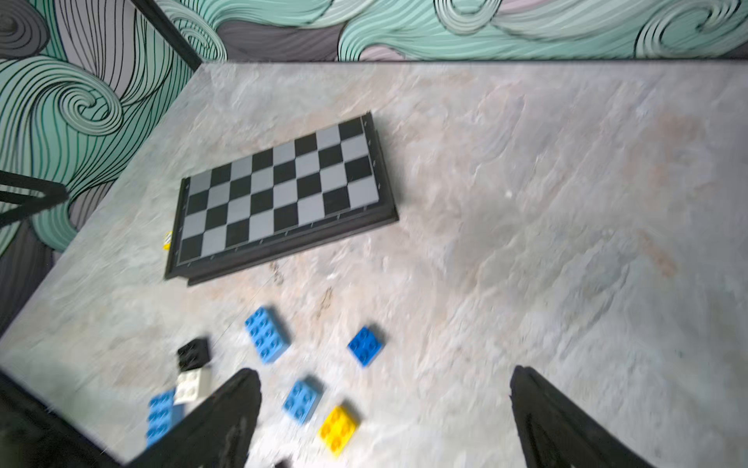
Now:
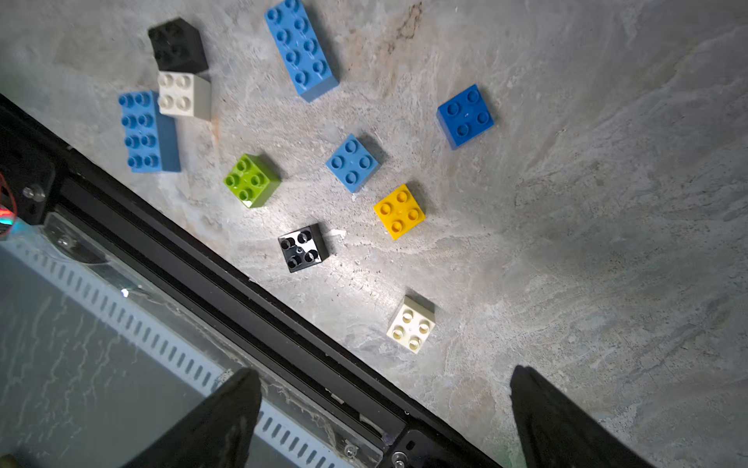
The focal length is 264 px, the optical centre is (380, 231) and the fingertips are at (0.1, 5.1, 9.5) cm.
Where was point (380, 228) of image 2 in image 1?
[329, 449]
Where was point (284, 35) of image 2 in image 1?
[254, 330]
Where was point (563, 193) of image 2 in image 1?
[448, 375]
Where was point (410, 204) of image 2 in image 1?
[341, 422]
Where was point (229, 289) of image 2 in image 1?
out of view
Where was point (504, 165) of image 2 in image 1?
[402, 368]
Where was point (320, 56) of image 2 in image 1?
[275, 336]
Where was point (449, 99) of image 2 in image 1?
[353, 337]
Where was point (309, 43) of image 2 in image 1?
[268, 331]
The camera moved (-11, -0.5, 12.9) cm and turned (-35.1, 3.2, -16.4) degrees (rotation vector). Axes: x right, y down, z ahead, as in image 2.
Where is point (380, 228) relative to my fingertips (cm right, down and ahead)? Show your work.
In image 1: (329, 449)
Lens distortion: small
Without the rotation = (329, 449) rotated by (35.1, -3.2, 16.4) degrees = (299, 236)
Disparity in x = 299 − 380 = -81 px
Pixels from centre = 299 − 380 = -81 px
Depth = (focal length × move right − pixels from centre × move ahead) ÷ disparity = (264 × (-11) − (-81) × 12.9) ÷ (-81) = (-2904 − (-1044.9)) ÷ (-81) = -1859.1 ÷ (-81) = 23.0 cm
Right of the camera = (x − centre x) × depth ÷ focal length = (380 − 380) × 23.0 ÷ 264 = 0.0 cm
Down from the camera = (y − centre y) × depth ÷ focal length = (228 − 231) × 23.0 ÷ 264 = -0.3 cm
From the fingertips = (right, down, depth) − fingertips = (0.0, -0.3, 23.0) − (0.1, 5.1, 9.5) = (-0.1, -5.4, 13.5) cm
Between the fingers? no
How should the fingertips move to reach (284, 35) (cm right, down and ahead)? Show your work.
In image 1: (254, 330)
Lens distortion: small, but non-square pixels can throw off triangulation
Depth ≈ 20.6 cm
Right of the camera ≈ -7.6 cm
Down from the camera ≈ -14.3 cm
From the fingertips = (right, down, depth) − fingertips = (-7.6, -14.3, 20.6) − (0.1, 5.1, 9.5) = (-7.7, -19.4, 11.1) cm
Between the fingers? no
